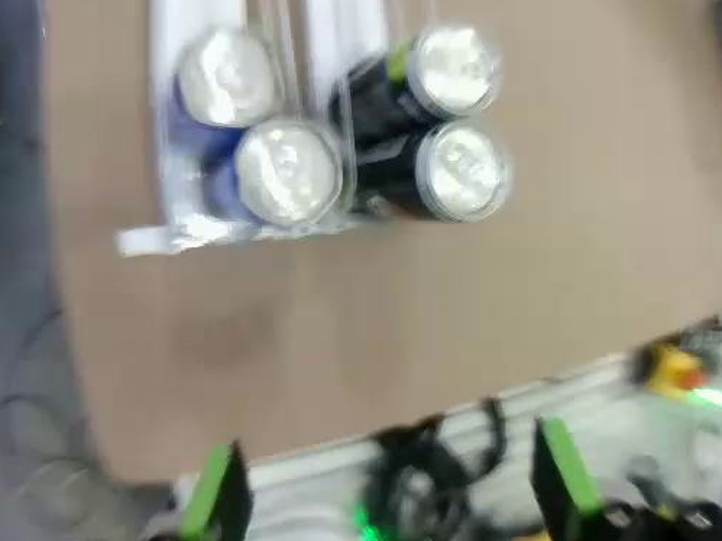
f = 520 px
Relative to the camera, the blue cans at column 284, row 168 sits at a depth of 23.7 cm.
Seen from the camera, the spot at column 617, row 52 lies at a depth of 52.3 cm.
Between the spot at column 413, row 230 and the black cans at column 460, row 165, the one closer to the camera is the black cans at column 460, row 165.
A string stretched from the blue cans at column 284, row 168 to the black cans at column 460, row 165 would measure 9.7 cm.
